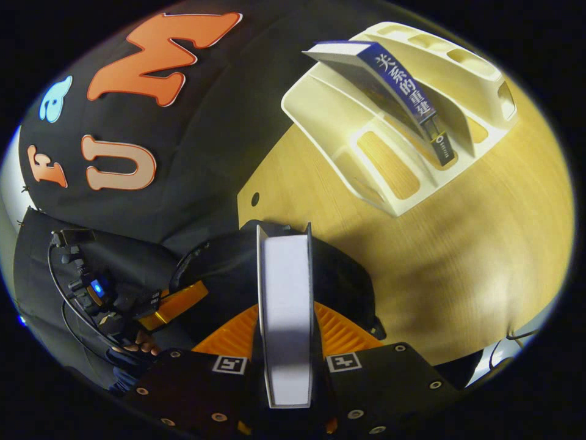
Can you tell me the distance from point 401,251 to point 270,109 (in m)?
0.542

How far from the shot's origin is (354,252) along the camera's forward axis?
0.336m

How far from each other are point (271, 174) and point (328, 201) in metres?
0.299

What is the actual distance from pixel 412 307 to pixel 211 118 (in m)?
0.671

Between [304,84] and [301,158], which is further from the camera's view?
[301,158]

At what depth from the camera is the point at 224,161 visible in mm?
643

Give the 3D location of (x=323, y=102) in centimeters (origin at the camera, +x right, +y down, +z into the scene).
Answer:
(5.9, -24.1, 29.5)

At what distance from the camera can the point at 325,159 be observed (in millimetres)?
447

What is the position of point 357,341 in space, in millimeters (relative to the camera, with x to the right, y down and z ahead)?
(35, 71, 80)

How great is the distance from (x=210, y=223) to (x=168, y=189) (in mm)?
357

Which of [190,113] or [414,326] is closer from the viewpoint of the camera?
[414,326]

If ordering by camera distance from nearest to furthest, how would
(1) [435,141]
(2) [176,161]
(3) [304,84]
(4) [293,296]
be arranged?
(4) [293,296], (1) [435,141], (3) [304,84], (2) [176,161]

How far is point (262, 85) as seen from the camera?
406 mm

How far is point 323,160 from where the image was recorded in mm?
451

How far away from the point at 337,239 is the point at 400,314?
20.0 centimetres

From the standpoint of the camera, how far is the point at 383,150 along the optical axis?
1.039ft

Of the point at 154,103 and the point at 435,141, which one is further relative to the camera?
the point at 154,103

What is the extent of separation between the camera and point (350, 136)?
36.5 cm

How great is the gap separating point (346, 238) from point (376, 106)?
1.007 ft

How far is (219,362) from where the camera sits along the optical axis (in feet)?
0.183

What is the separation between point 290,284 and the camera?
0.116 meters

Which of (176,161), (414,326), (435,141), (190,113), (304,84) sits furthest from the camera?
(176,161)

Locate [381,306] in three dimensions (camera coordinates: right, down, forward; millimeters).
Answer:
(146, 156, 265)
